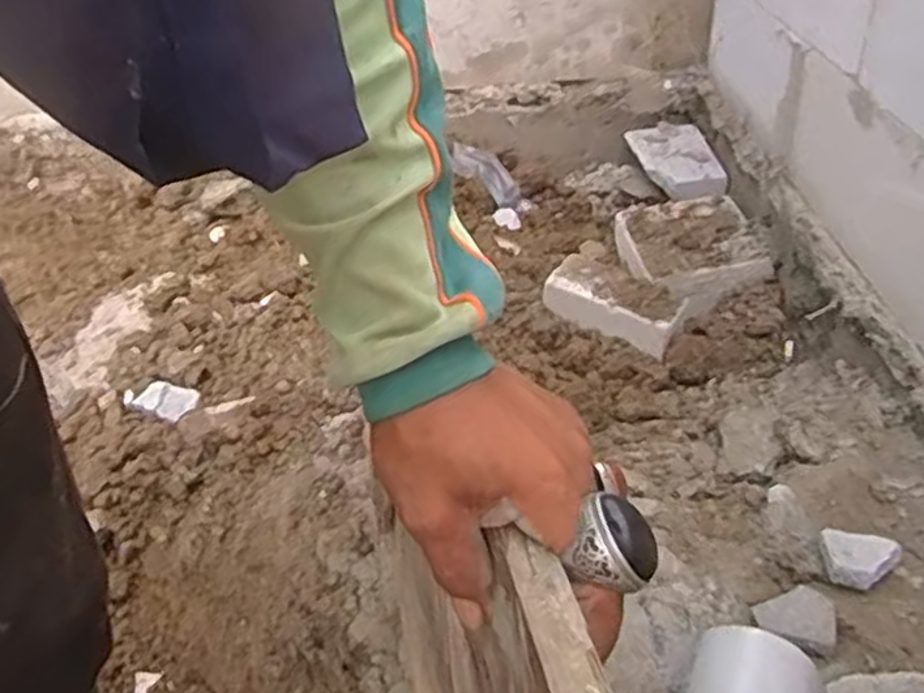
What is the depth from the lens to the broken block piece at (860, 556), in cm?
77.2
